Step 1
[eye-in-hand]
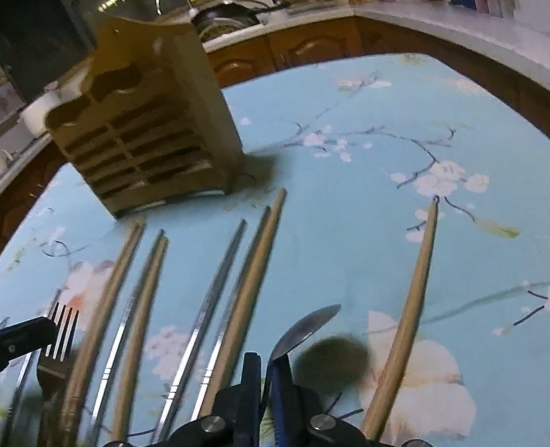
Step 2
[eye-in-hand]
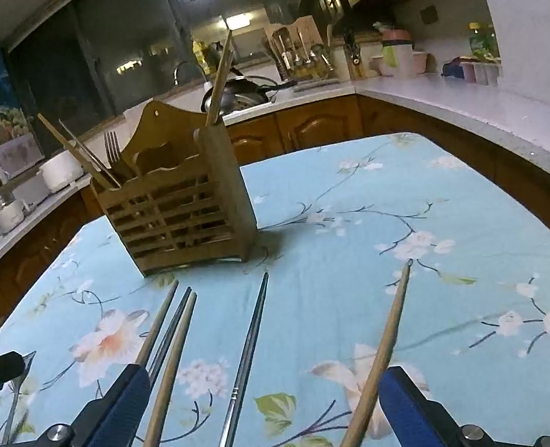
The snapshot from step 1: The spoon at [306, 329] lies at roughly 4 in from the camera.
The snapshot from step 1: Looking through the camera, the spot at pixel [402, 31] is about 25 in away.
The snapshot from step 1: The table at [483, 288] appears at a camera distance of 5 in.
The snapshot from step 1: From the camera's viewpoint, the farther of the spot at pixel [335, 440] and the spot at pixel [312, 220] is the spot at pixel [312, 220].
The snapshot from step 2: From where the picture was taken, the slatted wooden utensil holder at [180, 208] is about 12 in away.
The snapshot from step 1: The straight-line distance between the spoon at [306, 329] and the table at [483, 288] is 4 in.
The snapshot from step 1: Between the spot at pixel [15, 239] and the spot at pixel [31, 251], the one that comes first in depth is the spot at pixel [31, 251].
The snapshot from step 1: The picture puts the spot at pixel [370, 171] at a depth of 9 in.
